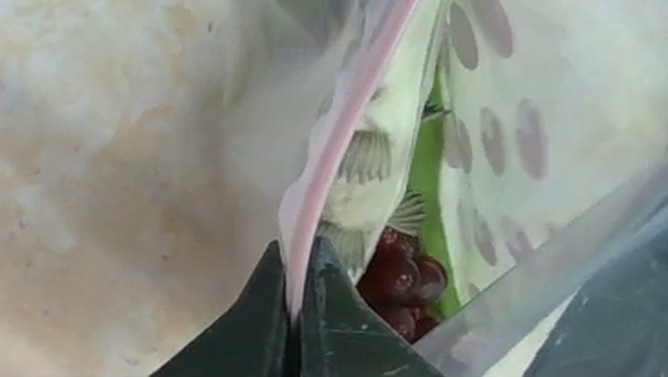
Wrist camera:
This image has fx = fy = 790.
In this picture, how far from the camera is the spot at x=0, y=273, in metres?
0.386
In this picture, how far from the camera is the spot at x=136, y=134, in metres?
0.413
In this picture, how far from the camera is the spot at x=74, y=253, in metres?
0.397
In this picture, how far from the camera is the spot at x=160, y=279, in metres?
0.408
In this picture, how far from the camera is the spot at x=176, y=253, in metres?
0.412
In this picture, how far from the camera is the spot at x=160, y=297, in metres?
0.407
